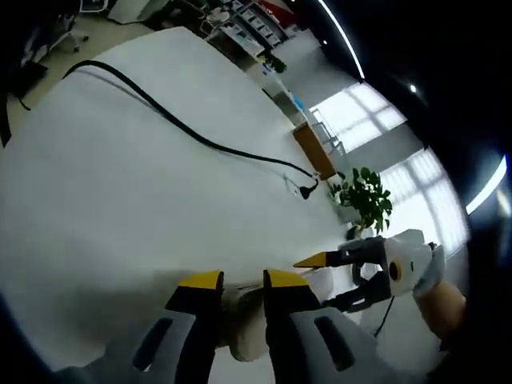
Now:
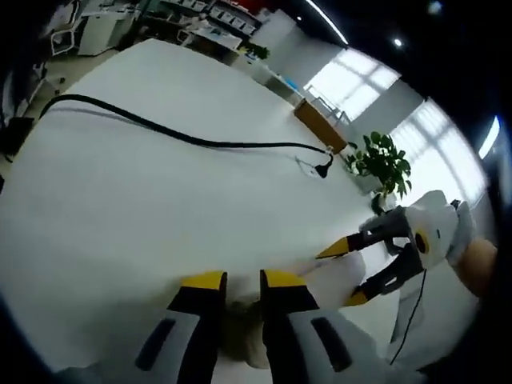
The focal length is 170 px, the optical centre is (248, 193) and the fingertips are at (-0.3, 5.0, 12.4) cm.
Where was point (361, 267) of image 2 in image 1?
[330, 285]
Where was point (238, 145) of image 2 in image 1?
[236, 152]
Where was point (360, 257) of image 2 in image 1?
[331, 276]
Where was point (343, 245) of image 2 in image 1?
[321, 259]
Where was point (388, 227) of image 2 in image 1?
[365, 252]
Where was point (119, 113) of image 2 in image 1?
[139, 92]
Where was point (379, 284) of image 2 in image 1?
[347, 302]
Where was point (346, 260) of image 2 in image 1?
[320, 275]
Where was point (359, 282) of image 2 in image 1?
[327, 297]
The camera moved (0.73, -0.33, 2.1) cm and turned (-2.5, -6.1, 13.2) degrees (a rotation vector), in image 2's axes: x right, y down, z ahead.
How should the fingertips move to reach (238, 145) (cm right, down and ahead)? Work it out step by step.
Match in image 1: (236, 152)
Lens distortion: small
With the camera's turn undone = (236, 152) rotated by (2.5, 6.1, -13.2) degrees = (244, 146)
Disparity in x = 244 − 238 = 6 px, too small to triangulate
Depth by eye ≈ 22.1 cm
Right of the camera ≈ -1.4 cm
Down from the camera ≈ -6.5 cm
From the fingertips = (right, down, depth) − fingertips = (-1.4, -6.5, 22.1) − (-0.3, 5.0, 12.4) = (-1.1, -11.5, 9.7) cm
Would the fingertips close on that exact spot? no
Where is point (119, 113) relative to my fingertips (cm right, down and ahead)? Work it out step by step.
Match in image 1: (139, 92)
Lens distortion: too large to triangulate
Depth by eye ≈ 13.0 cm
Right of the camera ≈ -14.2 cm
Down from the camera ≈ -8.8 cm
From the fingertips = (right, down, depth) − fingertips = (-14.2, -8.8, 13.0) − (-0.3, 5.0, 12.4) = (-13.9, -13.8, 0.6) cm
Would the fingertips close on that exact spot? no
